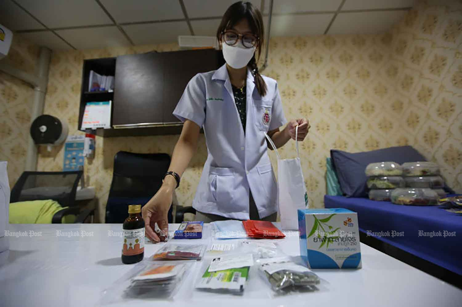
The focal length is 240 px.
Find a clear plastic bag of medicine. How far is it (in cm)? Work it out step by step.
Pixel: (149, 282)
Opposite edges: (100, 298), (192, 269)
Apparent size = sqrt((192 - 100)^2 + (298 - 269)^2) = 96 px
Physical size ≈ 14.8 cm
Depth = focal length * physical size / apparent size = 240 * 14.8 / 96 = 37.0 cm
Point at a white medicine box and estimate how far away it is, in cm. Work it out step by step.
Pixel: (329, 238)
Opposite edges: (299, 209), (360, 267)
Apparent size = sqrt((360 - 299)^2 + (267 - 209)^2) = 84 px
Physical size ≈ 15.2 cm
Depth = focal length * physical size / apparent size = 240 * 15.2 / 84 = 43.4 cm
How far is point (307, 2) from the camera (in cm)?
153.5
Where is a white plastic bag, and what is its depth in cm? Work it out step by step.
Pixel: (289, 187)
Opposite edges: (292, 229), (296, 127)
Apparent size = sqrt((296 - 292)^2 + (229 - 127)^2) = 102 px
Physical size ≈ 27.4 cm
Depth = focal length * physical size / apparent size = 240 * 27.4 / 102 = 64.5 cm
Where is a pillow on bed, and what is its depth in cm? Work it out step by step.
Pixel: (360, 163)
Opposite edges: (338, 175), (415, 150)
Apparent size = sqrt((415 - 338)^2 + (175 - 150)^2) = 81 px
Physical size ≈ 51.3 cm
Depth = focal length * physical size / apparent size = 240 * 51.3 / 81 = 152.0 cm
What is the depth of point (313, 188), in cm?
176.1
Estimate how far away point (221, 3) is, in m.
1.523
